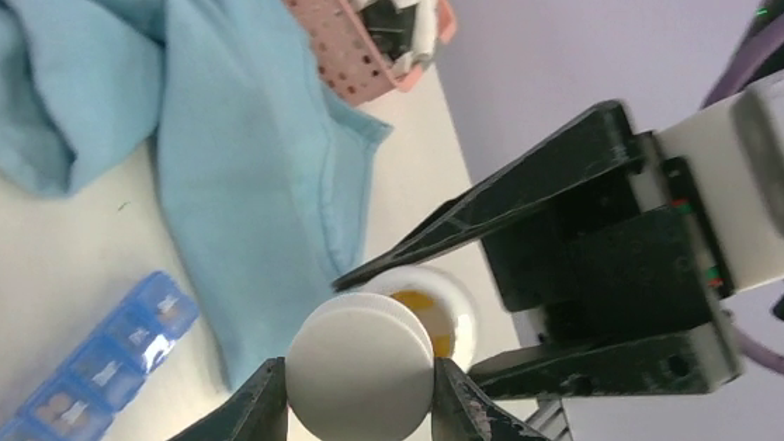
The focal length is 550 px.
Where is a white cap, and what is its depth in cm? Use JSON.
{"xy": [361, 357], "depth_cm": 13.3}
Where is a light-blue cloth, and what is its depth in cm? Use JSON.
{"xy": [58, 65], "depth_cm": 29.7}
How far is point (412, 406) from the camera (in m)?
0.14
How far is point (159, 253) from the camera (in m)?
0.36
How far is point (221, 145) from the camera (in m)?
0.36
